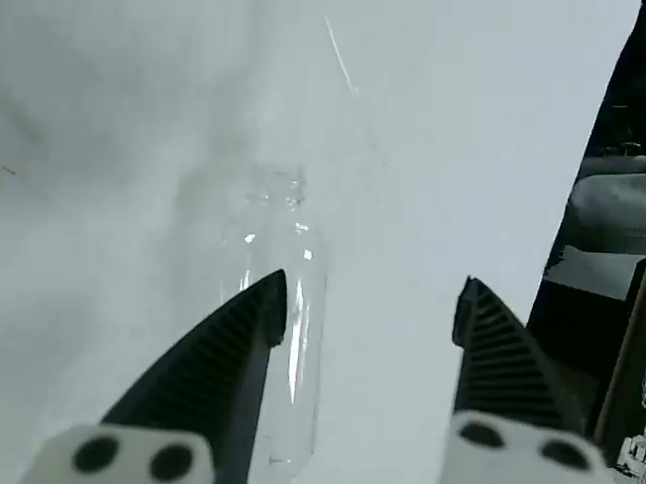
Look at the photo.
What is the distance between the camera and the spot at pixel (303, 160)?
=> around 19.9 cm
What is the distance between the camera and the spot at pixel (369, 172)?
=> around 23.0 cm
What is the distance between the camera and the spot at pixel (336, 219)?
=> around 22.1 cm
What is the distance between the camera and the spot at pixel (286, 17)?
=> around 17.9 cm
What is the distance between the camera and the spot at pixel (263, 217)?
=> around 19.2 cm
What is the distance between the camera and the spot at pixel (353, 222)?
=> around 22.9 cm
